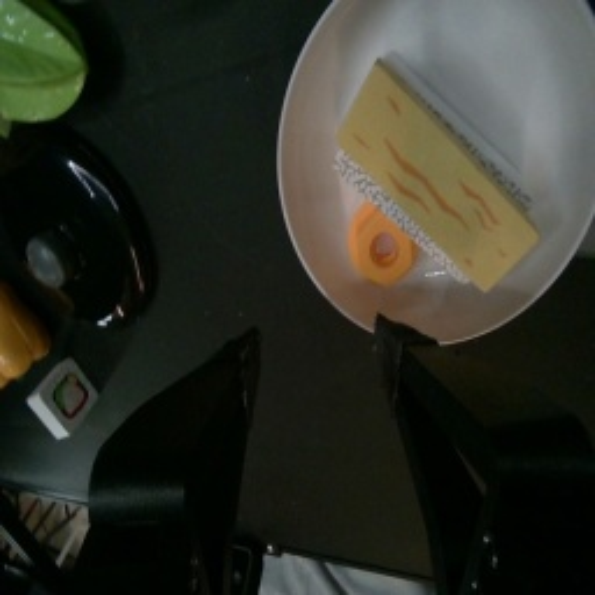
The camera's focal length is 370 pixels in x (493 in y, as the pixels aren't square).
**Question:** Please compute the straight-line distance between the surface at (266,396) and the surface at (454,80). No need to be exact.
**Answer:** 8 in

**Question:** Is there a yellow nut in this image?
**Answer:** yes

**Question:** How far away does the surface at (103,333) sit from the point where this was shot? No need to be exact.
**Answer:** 12 in

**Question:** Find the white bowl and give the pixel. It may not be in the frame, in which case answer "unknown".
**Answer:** (324,142)

